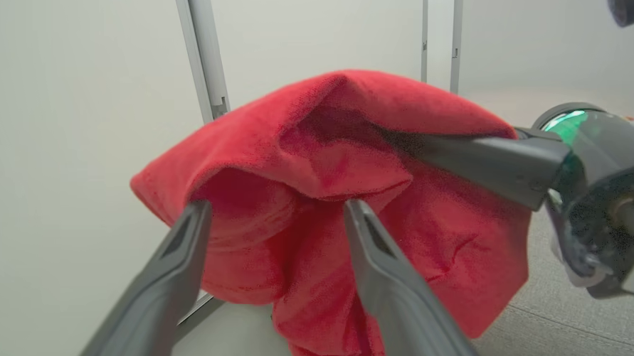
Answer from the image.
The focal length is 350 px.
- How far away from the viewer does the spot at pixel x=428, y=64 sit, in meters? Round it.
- Around 1.40 meters.
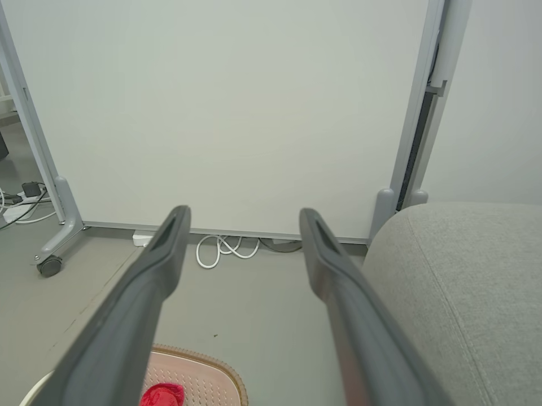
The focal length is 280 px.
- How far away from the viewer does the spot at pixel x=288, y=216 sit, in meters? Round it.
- Around 0.80 meters.
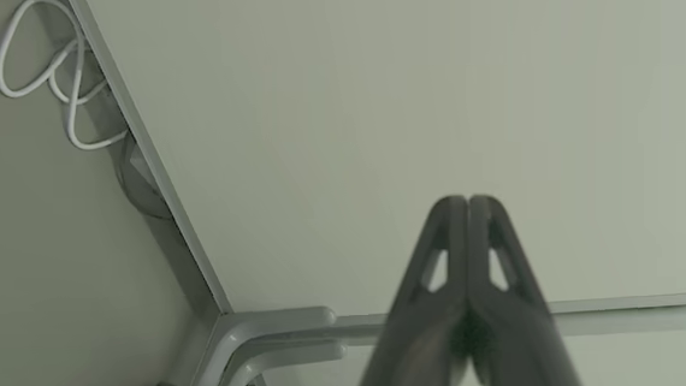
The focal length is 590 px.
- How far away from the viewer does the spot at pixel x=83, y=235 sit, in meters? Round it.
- Around 0.83 meters.
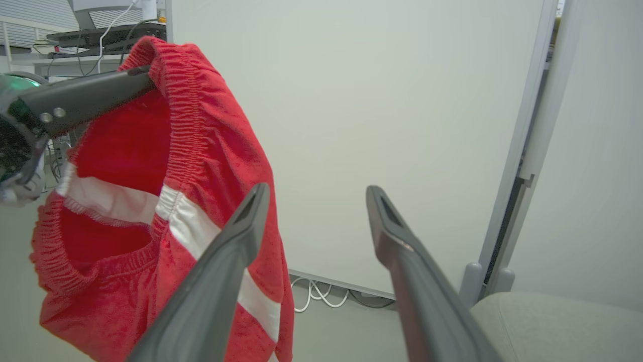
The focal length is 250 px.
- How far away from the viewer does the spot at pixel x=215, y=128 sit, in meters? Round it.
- Around 0.13 meters.
